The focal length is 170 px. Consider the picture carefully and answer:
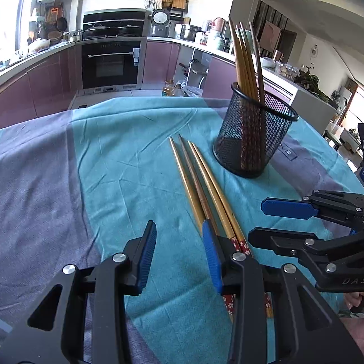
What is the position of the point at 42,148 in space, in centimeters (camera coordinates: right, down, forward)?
(-17.6, -4.3, 16.1)

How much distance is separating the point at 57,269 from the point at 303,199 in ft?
0.76

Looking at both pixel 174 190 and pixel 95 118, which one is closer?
pixel 174 190

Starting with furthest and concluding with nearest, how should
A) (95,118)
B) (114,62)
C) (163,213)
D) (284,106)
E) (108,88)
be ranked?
(108,88), (114,62), (95,118), (284,106), (163,213)

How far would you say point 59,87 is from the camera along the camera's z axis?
108.0 centimetres

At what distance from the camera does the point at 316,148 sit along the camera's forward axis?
1.119 ft

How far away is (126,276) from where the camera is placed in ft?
0.22

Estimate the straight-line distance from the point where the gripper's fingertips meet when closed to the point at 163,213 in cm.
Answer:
2.9

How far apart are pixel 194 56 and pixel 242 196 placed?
1.73 meters

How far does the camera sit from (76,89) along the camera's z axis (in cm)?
169.1

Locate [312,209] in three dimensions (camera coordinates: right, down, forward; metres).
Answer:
(0.128, 0.027, 0.132)

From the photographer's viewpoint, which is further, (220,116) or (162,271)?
(220,116)

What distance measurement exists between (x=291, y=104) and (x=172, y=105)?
66.4 cm

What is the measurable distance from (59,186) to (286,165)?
322 millimetres

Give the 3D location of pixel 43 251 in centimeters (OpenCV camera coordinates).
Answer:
(-11.6, 5.9, 10.1)

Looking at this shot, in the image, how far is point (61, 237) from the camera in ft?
0.38

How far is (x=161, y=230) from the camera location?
0.14 metres

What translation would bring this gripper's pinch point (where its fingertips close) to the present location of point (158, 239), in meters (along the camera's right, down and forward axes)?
(-0.017, 0.014, 0.007)

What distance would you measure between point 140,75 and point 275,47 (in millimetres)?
2889

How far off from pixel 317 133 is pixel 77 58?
2350 mm

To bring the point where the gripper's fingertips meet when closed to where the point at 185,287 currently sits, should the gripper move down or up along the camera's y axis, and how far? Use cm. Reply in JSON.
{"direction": "down", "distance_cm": 4.6}

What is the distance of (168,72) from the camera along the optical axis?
2.01 meters

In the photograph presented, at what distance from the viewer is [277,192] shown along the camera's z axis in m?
0.20

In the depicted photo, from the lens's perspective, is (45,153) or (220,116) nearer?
(45,153)

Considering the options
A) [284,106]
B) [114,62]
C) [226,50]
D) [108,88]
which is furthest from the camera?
[108,88]

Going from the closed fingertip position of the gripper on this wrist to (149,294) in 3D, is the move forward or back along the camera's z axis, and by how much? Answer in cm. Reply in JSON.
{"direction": "back", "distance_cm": 2.5}

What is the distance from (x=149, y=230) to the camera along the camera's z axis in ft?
0.35
